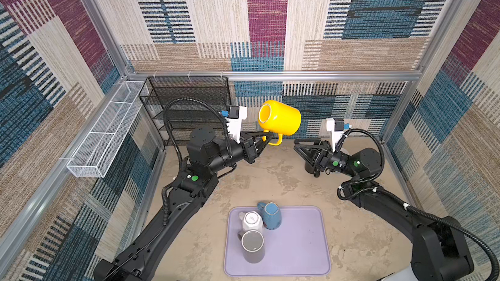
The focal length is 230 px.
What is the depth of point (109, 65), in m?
0.877
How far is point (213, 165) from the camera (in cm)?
57.0
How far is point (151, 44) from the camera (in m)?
0.871
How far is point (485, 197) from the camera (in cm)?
69.9
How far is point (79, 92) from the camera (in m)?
0.725
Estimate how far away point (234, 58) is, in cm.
92.7
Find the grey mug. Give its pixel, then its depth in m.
(252, 241), 0.780 m
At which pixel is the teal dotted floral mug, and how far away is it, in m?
(270, 212), 0.853 m
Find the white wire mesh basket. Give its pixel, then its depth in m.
(93, 157), 0.716 m
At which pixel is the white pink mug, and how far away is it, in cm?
(252, 220), 83.2 cm
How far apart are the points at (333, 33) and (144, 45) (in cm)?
70.6
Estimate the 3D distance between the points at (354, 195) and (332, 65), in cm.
58.7
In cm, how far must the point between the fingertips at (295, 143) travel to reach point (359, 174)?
19.5
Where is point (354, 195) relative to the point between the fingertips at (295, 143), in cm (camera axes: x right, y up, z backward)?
15.6, -14.6, 4.4
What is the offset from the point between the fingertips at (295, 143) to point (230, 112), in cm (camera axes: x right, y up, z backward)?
-17.2, 6.6, 11.8
